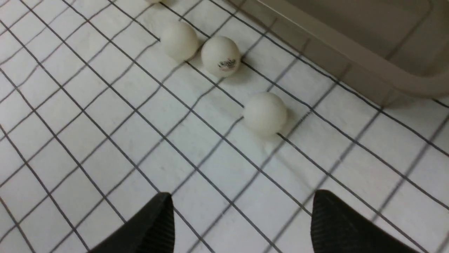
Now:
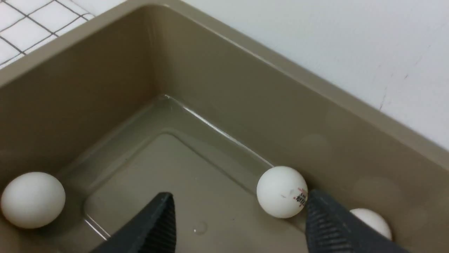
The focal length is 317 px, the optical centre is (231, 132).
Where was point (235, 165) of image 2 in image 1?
out of view
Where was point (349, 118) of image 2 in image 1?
out of view
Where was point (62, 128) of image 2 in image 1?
out of view
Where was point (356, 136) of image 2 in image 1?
out of view
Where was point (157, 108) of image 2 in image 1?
out of view
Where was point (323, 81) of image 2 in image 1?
out of view
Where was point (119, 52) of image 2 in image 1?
out of view
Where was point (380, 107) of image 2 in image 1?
out of view
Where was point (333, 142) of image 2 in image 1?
out of view
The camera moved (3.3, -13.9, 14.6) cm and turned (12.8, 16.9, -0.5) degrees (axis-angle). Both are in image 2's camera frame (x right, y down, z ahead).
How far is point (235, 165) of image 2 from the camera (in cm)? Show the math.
Match in image 1: out of view, so can't triangulate
Depth by eye: about 30.2 cm
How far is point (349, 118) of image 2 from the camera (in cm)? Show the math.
Match in image 1: out of view, so can't triangulate
Depth by eye: about 22.0 cm
